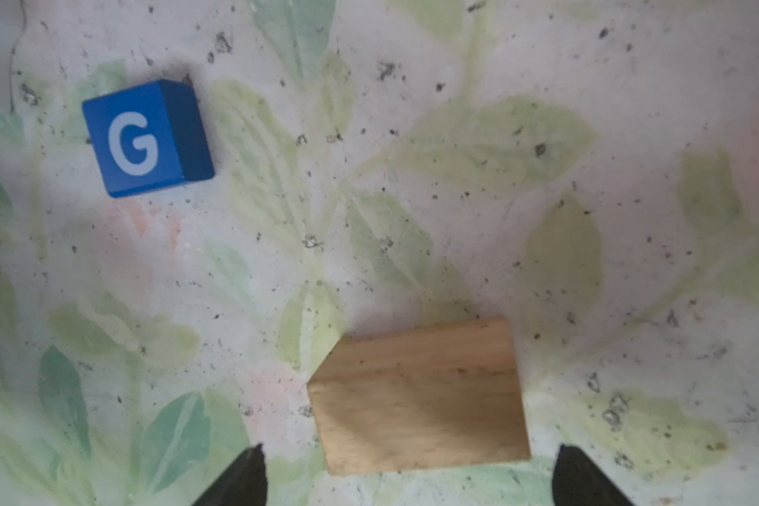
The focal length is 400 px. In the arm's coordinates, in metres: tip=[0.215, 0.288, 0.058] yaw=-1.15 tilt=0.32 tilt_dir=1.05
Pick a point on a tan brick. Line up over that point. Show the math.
Tan brick: at (423, 395)
Spot straight below the gripper: (418, 421)
Offset right in the image ~ 0.001 m
Offset up in the image ~ 0.007 m
Image right, in the arm's axes = (cos(yaw), sin(yaw)) = (cos(-1.15), sin(-1.15)) = (0.408, -0.913)
Image up, in the arm's axes = (-sin(yaw), cos(yaw)) = (0.913, 0.408)
Move = offset right * image right + offset up * image up = 0.001 * (0.408, -0.913) + 0.007 * (0.913, 0.408) = (0.007, 0.002) m
New position = tip + move = (0.215, 0.288) + (0.007, 0.002) = (0.222, 0.290) m
Distance to move = sqrt(0.007**2 + 0.002**2) = 0.007 m
Already lined up (within 0.02 m)? 0.007 < 0.02, so yes
